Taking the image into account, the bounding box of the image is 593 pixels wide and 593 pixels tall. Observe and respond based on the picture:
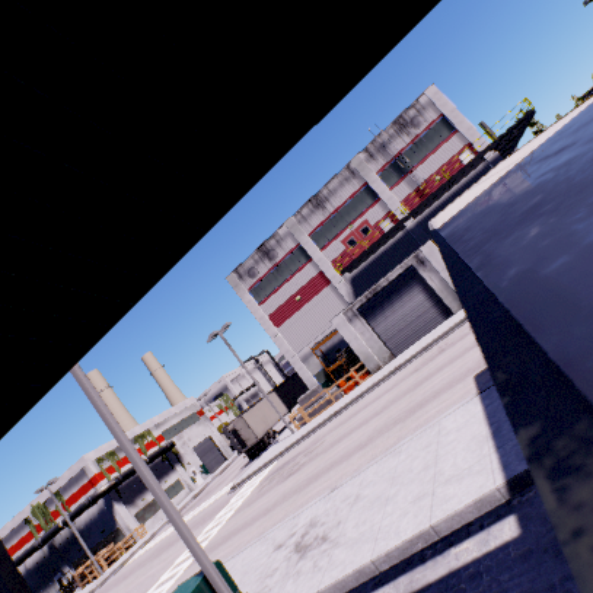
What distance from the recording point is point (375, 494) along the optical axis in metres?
10.9

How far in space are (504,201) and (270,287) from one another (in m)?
42.0

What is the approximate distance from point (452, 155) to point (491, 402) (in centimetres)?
3156

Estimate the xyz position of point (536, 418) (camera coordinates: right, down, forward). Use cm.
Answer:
(18, 9, 36)

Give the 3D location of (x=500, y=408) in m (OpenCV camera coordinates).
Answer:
(4.36, 2.40, 10.14)

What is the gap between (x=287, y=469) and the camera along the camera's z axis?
24551 millimetres

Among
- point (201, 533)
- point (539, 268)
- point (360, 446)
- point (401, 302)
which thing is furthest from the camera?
point (401, 302)

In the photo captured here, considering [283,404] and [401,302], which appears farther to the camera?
[283,404]

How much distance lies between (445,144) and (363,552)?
35.8 metres

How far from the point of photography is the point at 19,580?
716cm

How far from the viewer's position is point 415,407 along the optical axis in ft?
55.7

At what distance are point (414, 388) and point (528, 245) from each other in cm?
2012

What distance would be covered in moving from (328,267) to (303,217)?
5.09m

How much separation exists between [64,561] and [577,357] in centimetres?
6734

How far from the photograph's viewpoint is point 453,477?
8.71 metres

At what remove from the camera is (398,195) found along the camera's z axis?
3959cm

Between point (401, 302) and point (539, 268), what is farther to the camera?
point (401, 302)

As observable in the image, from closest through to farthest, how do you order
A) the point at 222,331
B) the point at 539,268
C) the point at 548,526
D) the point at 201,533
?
the point at 539,268
the point at 548,526
the point at 201,533
the point at 222,331

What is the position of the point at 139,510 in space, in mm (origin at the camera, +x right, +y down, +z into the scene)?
(-17874, 24185, 52952)

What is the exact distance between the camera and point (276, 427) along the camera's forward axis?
202 feet

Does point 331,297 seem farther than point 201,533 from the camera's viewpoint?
Yes

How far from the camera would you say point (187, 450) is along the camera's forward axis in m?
64.8

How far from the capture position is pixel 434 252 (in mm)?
31229
